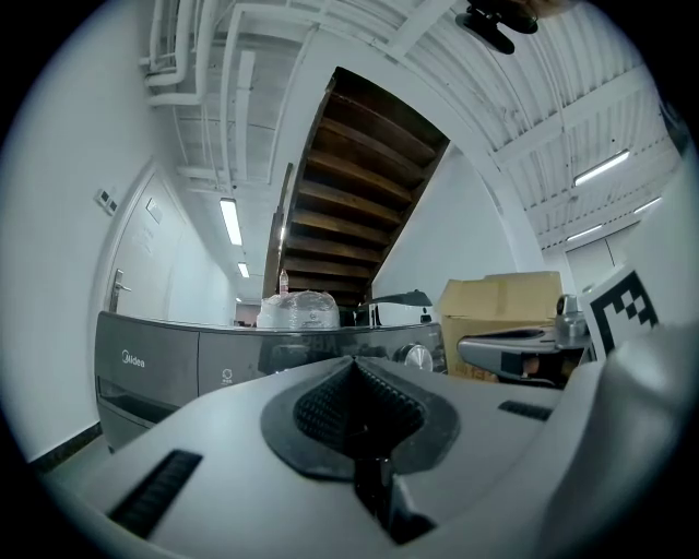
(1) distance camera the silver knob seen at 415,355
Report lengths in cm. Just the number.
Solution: 21.9
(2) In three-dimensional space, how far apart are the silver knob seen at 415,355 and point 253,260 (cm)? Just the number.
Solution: 433.5
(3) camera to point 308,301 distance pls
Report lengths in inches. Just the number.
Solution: 41.8
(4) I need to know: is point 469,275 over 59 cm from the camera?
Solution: yes
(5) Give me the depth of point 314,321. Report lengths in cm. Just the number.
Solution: 100.7
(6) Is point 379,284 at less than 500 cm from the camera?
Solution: yes
